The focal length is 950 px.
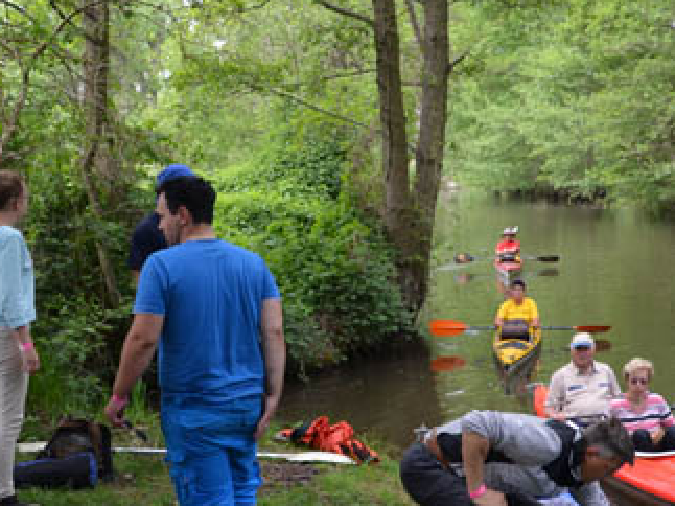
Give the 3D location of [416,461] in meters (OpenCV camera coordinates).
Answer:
(0.33, 0.86, 3.91)

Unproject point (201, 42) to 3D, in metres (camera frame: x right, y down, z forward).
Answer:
(-1.86, -2.92, 13.74)

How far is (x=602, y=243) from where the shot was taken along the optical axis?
28479 mm

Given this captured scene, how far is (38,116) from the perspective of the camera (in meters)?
7.78

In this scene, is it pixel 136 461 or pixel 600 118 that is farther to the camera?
pixel 600 118

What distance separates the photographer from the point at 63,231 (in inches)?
362

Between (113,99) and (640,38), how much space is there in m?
25.2

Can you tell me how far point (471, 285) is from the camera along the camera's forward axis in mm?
20955

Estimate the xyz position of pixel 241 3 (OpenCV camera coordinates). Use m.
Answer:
(-1.26, -3.36, 13.24)

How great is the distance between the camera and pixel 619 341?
1407cm

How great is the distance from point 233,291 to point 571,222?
34.6m

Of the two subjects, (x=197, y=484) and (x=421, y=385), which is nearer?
(x=197, y=484)

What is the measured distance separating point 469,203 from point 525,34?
17180mm

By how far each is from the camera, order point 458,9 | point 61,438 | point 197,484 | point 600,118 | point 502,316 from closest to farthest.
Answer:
point 197,484
point 61,438
point 502,316
point 600,118
point 458,9

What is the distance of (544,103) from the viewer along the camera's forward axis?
3972 centimetres

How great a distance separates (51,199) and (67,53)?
189cm

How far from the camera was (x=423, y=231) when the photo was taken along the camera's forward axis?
44.8ft

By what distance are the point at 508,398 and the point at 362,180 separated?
454 centimetres

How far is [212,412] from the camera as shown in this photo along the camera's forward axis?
11.6 feet

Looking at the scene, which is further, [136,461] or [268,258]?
[268,258]

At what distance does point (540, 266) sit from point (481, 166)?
26.8 m

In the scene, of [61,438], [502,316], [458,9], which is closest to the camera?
[61,438]

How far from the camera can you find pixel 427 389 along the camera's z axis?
11703 mm
